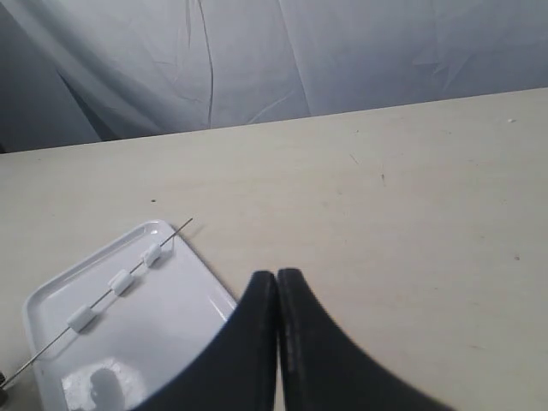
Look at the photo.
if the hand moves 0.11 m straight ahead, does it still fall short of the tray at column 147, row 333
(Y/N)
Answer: Y
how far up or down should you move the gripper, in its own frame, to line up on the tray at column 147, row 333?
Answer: down by 0.216 m
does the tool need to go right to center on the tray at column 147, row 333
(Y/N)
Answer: N
